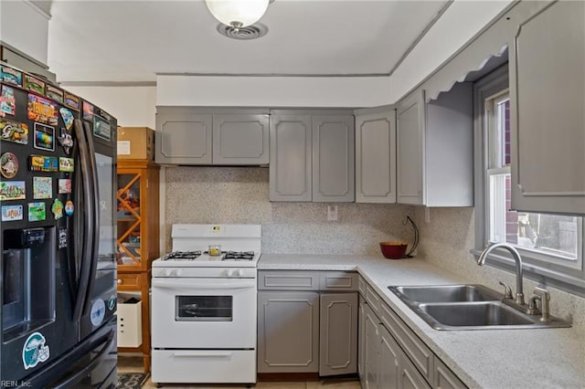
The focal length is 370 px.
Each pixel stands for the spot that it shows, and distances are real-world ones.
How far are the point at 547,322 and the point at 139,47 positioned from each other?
2.77m

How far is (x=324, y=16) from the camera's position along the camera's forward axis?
6.78 feet

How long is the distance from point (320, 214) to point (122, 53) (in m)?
2.02

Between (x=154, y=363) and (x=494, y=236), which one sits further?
(x=154, y=363)

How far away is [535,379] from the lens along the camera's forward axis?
3.38 feet

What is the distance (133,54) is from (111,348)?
1985 mm

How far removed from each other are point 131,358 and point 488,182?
10.3ft

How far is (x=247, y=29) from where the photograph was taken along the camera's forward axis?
7.29 ft

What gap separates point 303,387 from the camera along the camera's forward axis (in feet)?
9.05

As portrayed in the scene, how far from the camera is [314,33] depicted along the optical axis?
2279 millimetres

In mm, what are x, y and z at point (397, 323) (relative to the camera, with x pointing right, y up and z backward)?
(498, -615, -1746)

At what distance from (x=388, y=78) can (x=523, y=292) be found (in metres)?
1.99

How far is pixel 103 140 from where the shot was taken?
168 centimetres

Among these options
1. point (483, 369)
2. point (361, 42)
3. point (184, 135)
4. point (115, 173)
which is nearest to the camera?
point (483, 369)

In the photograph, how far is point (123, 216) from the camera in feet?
10.1

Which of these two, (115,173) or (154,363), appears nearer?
(115,173)

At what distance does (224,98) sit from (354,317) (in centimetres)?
205

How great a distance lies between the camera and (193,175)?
3.34m

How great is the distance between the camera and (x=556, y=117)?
1079 mm

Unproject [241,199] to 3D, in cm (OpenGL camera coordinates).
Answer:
(-46, -5, -335)

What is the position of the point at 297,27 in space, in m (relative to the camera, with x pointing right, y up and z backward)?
(0.03, 1.00, -2.20)

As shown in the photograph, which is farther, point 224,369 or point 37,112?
point 224,369

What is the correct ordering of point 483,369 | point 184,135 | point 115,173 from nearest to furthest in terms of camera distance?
point 483,369 → point 115,173 → point 184,135
